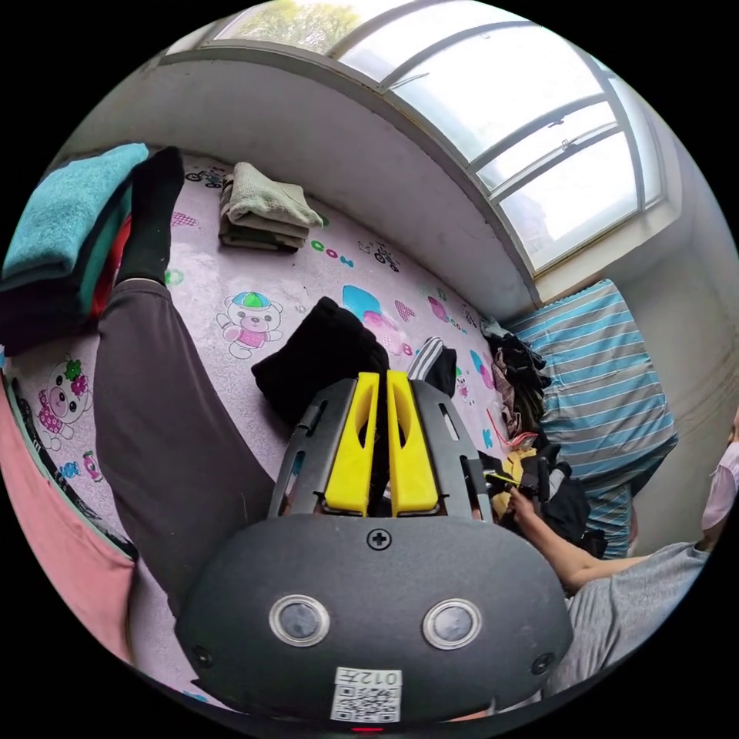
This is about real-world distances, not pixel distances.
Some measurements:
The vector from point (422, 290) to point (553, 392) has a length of 1.3 m.
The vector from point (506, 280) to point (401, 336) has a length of 1.2 m.
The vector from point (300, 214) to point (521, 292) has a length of 1.8 m.
